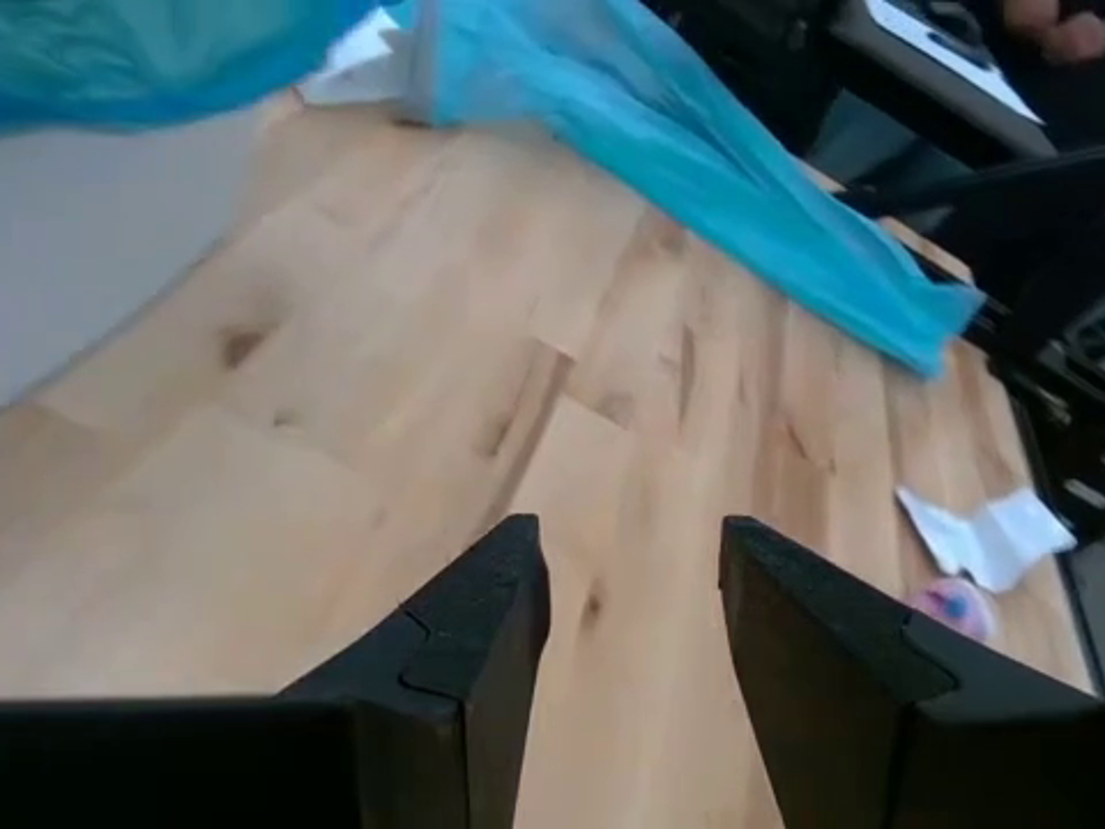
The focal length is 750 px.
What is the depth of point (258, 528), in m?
0.275
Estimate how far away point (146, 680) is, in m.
0.228
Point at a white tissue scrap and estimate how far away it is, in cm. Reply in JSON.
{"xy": [988, 544], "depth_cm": 46.3}
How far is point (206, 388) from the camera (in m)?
0.302
